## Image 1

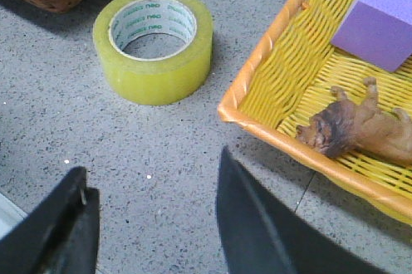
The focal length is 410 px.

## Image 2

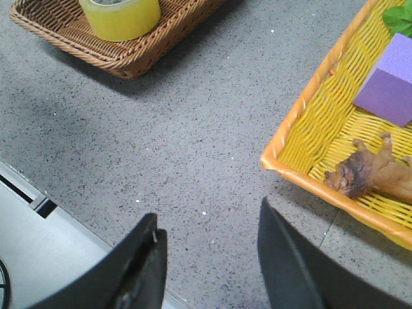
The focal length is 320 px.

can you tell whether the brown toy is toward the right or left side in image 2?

right

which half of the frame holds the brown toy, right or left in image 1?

right

